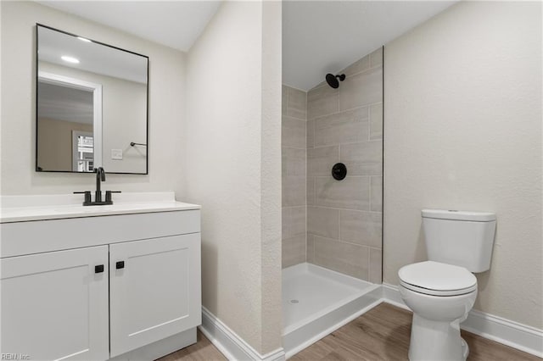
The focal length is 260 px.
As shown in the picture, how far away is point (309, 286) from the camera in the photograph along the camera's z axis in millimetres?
2438

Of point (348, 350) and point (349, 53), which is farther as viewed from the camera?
point (349, 53)

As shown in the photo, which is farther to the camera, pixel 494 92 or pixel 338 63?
pixel 338 63

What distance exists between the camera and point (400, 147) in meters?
2.08

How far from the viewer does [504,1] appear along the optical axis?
1.59 meters

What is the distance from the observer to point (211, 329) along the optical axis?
5.44ft

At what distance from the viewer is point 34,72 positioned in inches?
60.2

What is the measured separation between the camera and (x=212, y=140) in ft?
5.61

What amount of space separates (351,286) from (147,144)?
2109mm

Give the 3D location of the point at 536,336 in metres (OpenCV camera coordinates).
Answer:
(1.53, 0.90, 1.49)

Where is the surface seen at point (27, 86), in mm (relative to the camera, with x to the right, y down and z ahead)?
(-1424, -547, 1507)

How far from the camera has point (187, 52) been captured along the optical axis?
209cm

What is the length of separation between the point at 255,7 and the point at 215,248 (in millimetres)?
1415

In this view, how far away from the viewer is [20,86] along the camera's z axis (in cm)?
149

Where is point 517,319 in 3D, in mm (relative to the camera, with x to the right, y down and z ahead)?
(1488, 843, 1559)

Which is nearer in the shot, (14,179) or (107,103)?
(14,179)

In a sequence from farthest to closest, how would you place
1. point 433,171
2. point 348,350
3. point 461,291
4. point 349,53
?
point 349,53
point 433,171
point 348,350
point 461,291

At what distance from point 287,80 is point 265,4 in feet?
4.14

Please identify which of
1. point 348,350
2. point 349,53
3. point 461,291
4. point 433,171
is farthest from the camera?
point 349,53

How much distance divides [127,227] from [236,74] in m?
1.02

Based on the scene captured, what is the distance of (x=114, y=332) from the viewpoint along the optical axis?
1288mm

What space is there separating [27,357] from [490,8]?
3.10m

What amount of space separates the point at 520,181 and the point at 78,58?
284cm
